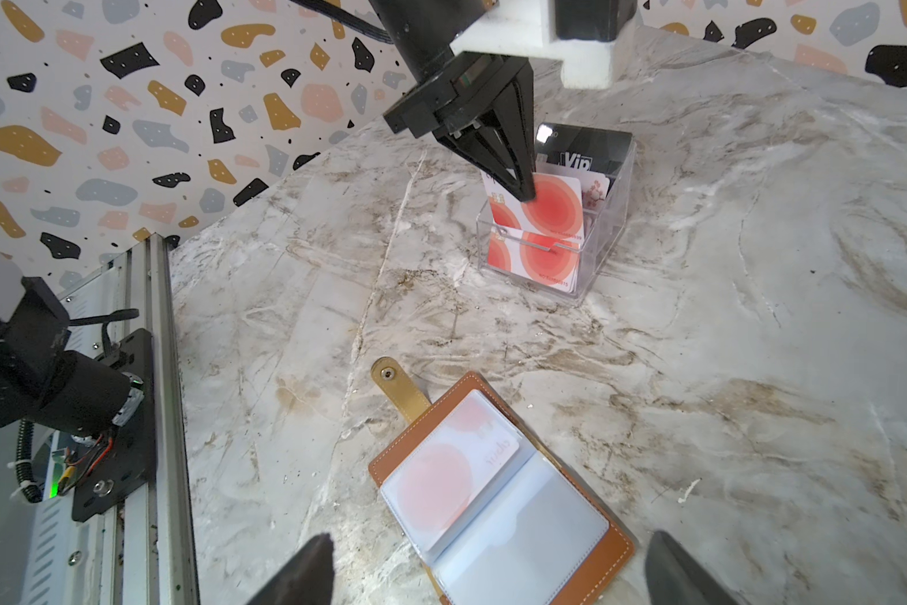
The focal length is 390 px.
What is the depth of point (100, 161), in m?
0.515
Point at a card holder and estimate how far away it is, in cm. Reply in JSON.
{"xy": [523, 568], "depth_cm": 22.4}
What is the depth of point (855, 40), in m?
0.378
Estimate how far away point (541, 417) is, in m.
0.277
